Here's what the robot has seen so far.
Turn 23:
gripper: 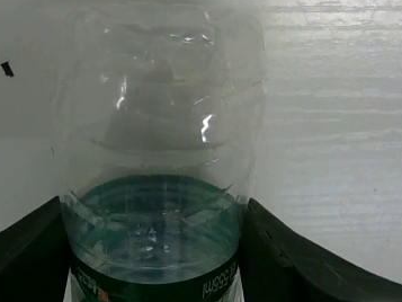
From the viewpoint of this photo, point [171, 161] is 162 mm away.
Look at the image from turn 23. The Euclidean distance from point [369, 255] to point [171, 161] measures 95 mm.
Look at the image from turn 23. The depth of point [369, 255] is 190 mm.
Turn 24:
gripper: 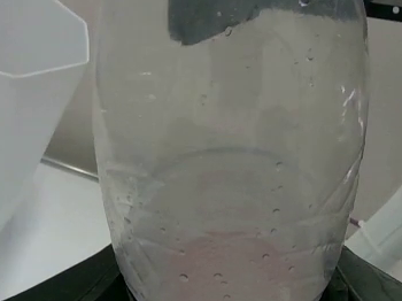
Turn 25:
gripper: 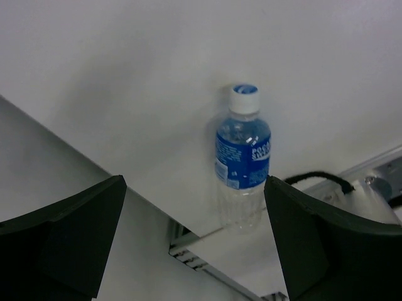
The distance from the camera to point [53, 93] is 289 mm.
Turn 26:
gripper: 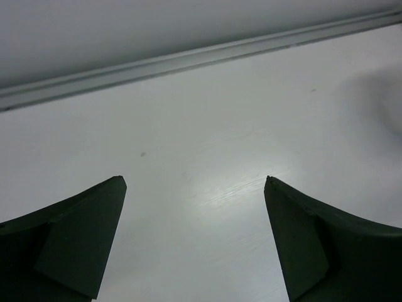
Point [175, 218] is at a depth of 462 mm.
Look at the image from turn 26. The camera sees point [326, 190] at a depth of 533 mm.
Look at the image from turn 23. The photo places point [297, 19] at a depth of 153 mm.
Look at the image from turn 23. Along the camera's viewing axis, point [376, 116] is 167 mm out.
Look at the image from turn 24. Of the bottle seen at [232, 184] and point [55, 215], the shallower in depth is the bottle seen at [232, 184].
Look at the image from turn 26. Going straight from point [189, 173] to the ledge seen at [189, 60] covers 265 mm.
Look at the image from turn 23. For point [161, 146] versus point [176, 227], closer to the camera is point [176, 227].
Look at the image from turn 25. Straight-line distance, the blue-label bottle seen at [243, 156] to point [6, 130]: 358 mm.
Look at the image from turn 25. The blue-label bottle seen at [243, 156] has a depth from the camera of 263 mm.
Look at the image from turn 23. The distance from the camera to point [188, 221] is 122 mm.
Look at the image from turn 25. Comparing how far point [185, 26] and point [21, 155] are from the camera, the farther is point [21, 155].
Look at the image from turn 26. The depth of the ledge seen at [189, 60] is 566 mm.
